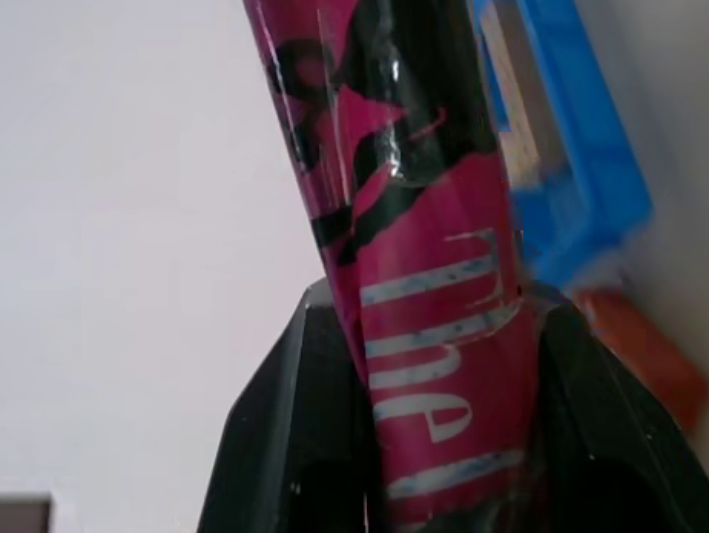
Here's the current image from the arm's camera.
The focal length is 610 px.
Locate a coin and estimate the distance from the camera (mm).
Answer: I can't see the coin here.
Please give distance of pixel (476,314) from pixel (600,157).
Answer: 411 millimetres
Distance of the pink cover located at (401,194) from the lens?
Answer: 57 millimetres
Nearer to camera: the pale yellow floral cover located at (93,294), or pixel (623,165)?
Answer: I don't see any pale yellow floral cover in this image.
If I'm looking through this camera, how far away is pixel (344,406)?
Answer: 61 millimetres
